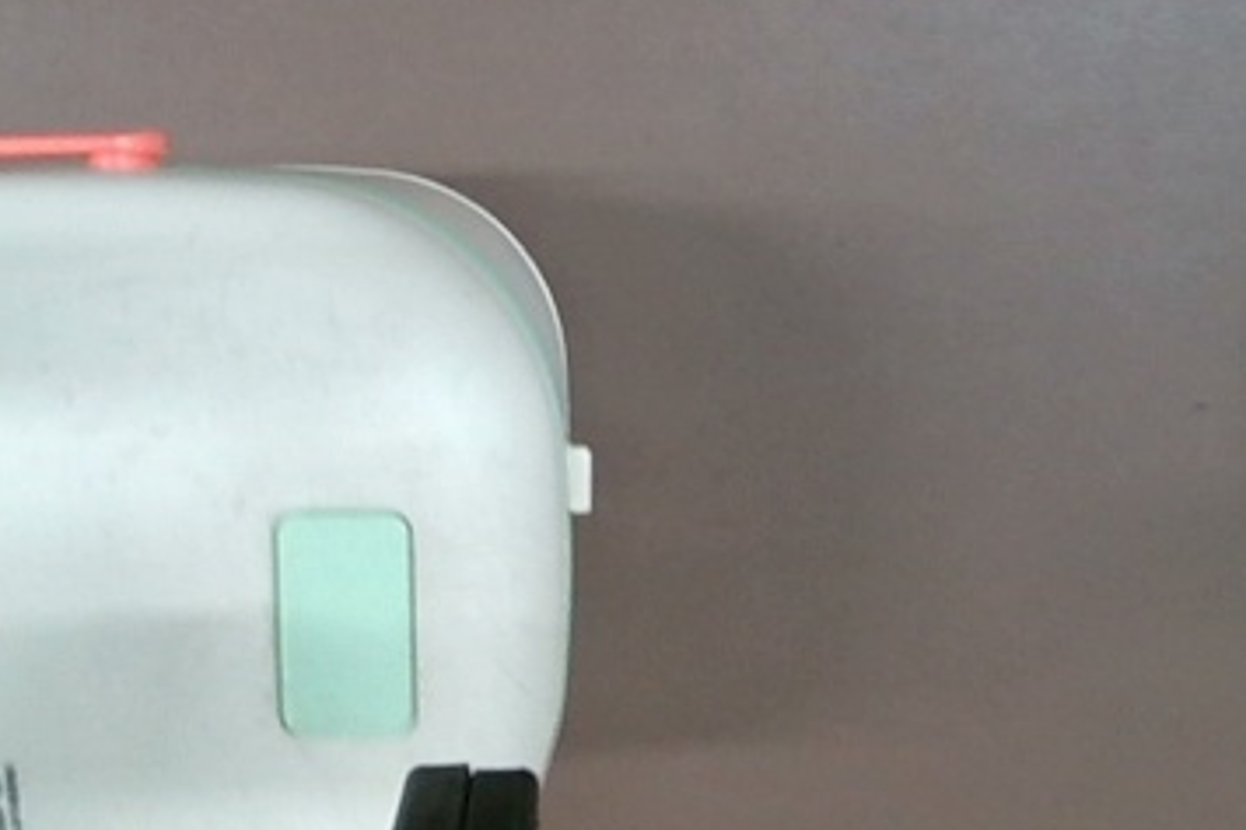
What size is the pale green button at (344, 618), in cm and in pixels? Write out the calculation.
Physical size ≈ 4.3 cm
Edge pixels: (342, 511), (348, 735)
Apparent size = √((348 - 342)² + (735 - 511)²) = 224 px
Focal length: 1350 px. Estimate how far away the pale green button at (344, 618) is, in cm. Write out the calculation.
Distance from the camera = focal length · physical size / apparent size = 1350 · 4.3 / 224 = 25.9 cm
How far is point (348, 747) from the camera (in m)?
0.256
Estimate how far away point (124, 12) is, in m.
0.413
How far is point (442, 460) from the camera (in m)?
0.251
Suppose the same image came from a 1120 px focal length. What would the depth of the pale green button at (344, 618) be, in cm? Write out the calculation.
Distance from the camera = focal length · physical size / apparent size = 1120 · 4.3 / 224 = 21.5 cm
